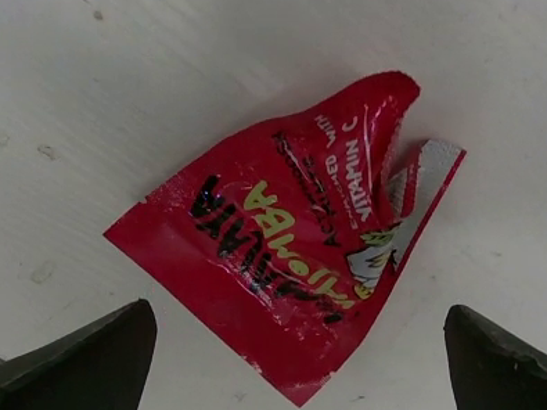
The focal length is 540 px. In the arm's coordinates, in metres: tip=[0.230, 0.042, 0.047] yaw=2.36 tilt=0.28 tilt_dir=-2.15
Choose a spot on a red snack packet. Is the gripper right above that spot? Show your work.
Red snack packet: at (283, 237)
Where the gripper would land: (305, 266)
Error right in the image: about -0.007 m
Error up in the image: about 0.010 m
Image right, in the arm's axes = (cos(yaw), sin(yaw)) = (cos(2.36), sin(2.36)) = (-0.710, 0.704)
Image up, in the arm's axes = (-sin(yaw), cos(yaw)) = (-0.704, -0.710)
Move = error right * image right + error up * image up = -0.007 * (-0.710, 0.704) + 0.010 * (-0.704, -0.710) = (-0.002, -0.012) m
Target = tip + move = (0.230, 0.042) + (-0.002, -0.012) = (0.228, 0.030) m
Length of the move = sqrt((-0.002)^2 + (-0.012)^2) = 0.012 m
Lined up (within 0.02 m)? 0.012 < 0.02, so yes
